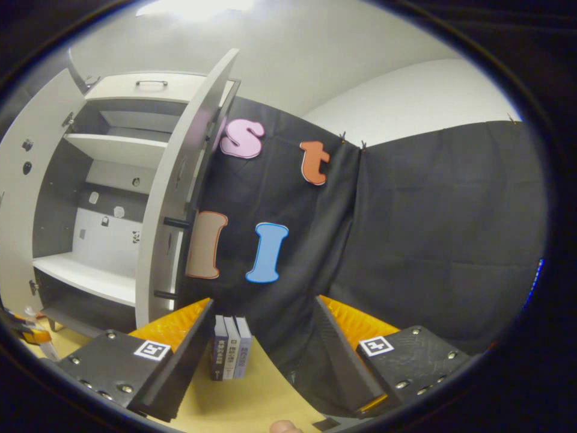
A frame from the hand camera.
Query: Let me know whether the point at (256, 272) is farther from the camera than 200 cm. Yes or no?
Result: no
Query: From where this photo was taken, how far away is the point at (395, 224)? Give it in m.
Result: approximately 0.791 m
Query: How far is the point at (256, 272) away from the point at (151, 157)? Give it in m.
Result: approximately 0.707 m
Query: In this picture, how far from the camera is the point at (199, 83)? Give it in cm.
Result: approximately 40.5 cm
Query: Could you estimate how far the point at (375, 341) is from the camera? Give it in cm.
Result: approximately 7.0 cm
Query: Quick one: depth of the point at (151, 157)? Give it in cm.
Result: approximately 43.3 cm
